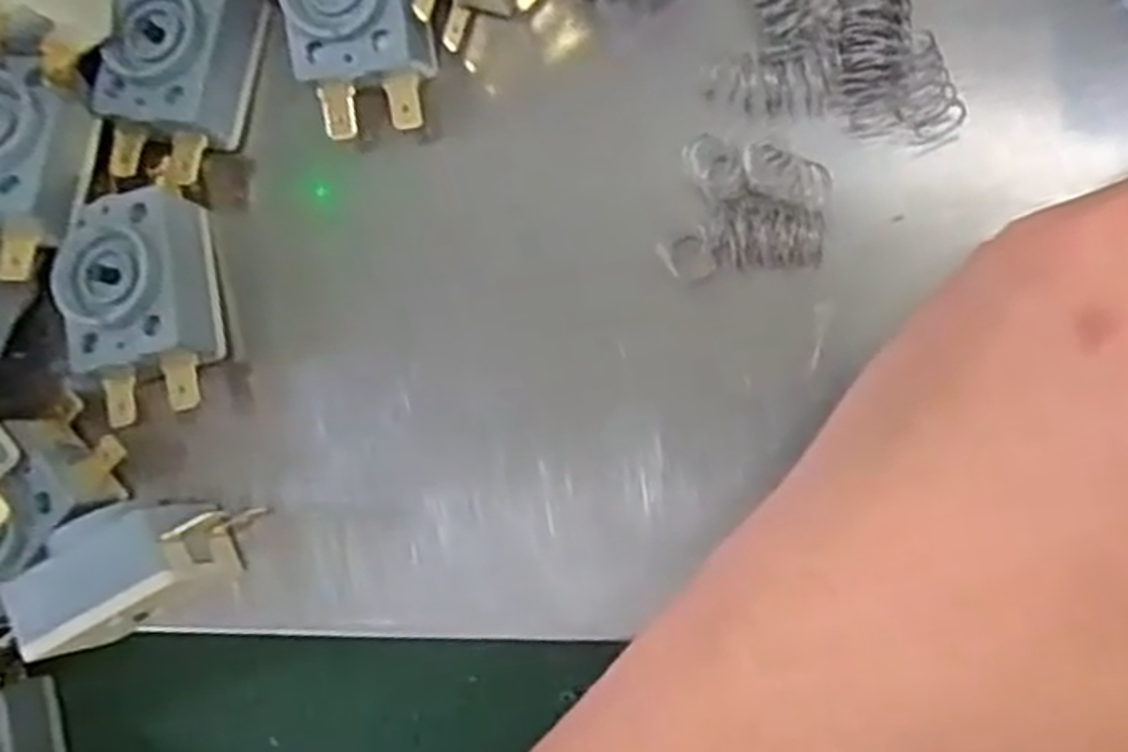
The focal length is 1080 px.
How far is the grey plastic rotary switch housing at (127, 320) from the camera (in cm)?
23.4
